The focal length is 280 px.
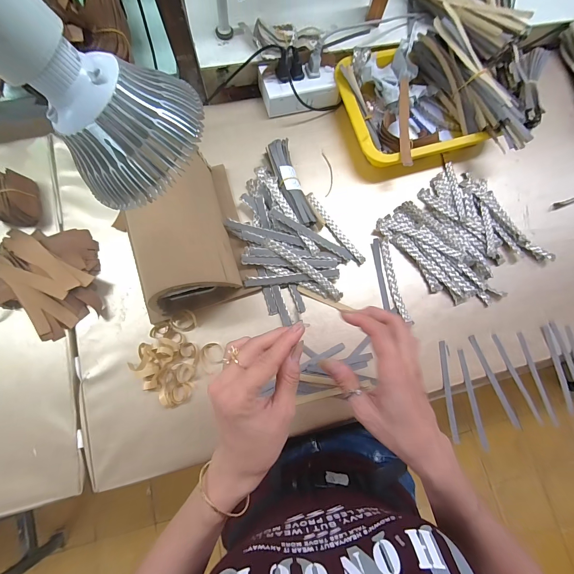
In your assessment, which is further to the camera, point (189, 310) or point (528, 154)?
point (528, 154)

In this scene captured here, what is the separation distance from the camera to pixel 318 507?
298 mm

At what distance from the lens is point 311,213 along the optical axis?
0.416m

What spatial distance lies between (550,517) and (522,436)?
0.295 m

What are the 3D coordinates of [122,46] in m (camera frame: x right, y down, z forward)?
(-0.234, -0.343, 0.402)

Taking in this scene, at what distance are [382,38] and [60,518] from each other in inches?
59.06

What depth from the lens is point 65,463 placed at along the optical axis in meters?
0.358

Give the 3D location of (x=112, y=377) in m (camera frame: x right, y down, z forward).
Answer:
(-0.234, 0.122, 0.380)

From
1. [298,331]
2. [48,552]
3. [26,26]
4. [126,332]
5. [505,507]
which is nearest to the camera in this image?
[26,26]

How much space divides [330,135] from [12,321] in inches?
21.67

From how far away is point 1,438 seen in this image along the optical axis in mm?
363

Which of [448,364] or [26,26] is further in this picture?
[448,364]

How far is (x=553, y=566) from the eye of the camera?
3.299 feet

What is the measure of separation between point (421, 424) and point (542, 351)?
31.0 cm

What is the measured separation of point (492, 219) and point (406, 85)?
0.836ft

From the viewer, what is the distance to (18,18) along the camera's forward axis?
0.109 metres

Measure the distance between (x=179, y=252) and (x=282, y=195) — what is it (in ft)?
0.547

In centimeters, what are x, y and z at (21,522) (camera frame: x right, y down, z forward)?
(-75.8, 67.2, 80.6)

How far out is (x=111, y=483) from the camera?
35.5cm

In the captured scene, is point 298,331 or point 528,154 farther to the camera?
point 528,154

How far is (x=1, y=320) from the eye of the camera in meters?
0.390

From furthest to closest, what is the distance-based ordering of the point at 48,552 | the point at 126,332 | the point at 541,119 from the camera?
the point at 48,552 > the point at 541,119 > the point at 126,332

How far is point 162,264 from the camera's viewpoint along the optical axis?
344mm
